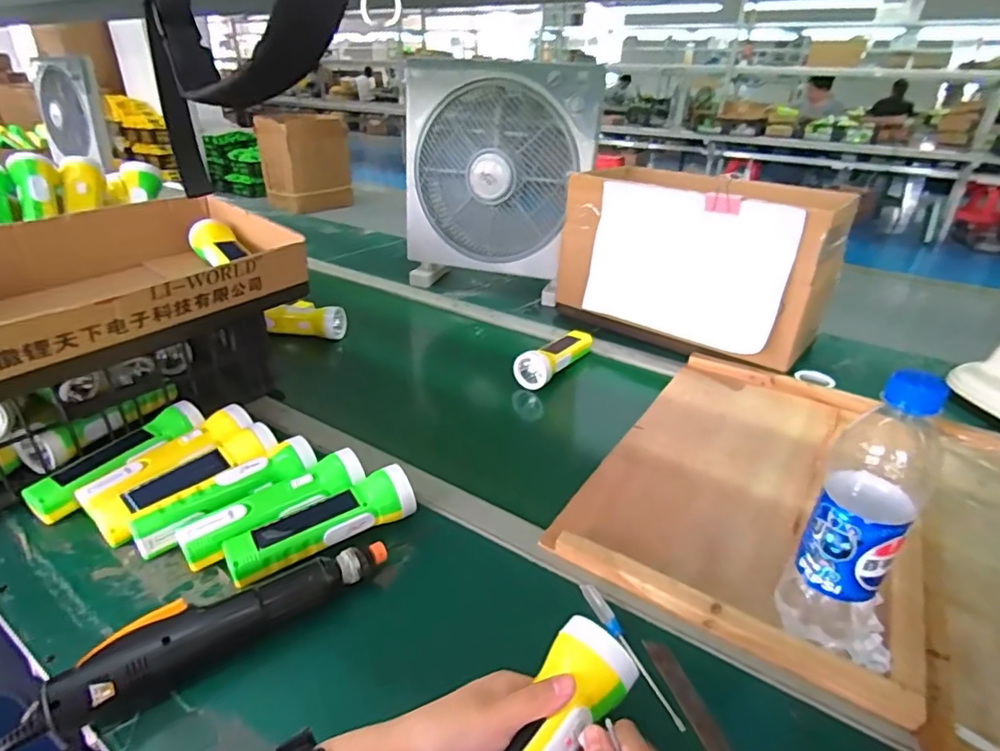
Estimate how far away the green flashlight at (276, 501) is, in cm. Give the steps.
Edges: (182, 554), (361, 464)
True size across the line of sight ≈ 19.2 cm
Apparent size = √((361 − 182)² + (554 − 464)²) = 200 px
Focal length ≈ 550 px
Distance from the camera = focal length × true size ÷ apparent size = 550 × 19.2 ÷ 200 = 52.8 cm
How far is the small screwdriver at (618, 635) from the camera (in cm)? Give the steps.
Edges: (583, 583), (685, 729)
True size across the line of sight ≈ 14.1 cm
Apparent size = √((685 − 583)² + (729 − 583)²) = 178 px
Distance from the camera = focal length × true size ÷ apparent size = 550 × 14.1 ÷ 178 = 43.6 cm
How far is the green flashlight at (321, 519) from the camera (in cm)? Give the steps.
Edges: (226, 565), (411, 485)
True size across the line of sight ≈ 18.8 cm
Apparent size = √((411 − 226)² + (565 − 485)²) = 202 px
Distance from the camera = focal length × true size ÷ apparent size = 550 × 18.8 ÷ 202 = 51.2 cm
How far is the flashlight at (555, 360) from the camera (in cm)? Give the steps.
Edges: (517, 383), (588, 333)
True size across the line of sight ≈ 13.5 cm
Apparent size = √((588 − 517)² + (383 − 333)²) = 87 px
Distance from the camera = focal length × true size ÷ apparent size = 550 × 13.5 ÷ 87 = 85.3 cm
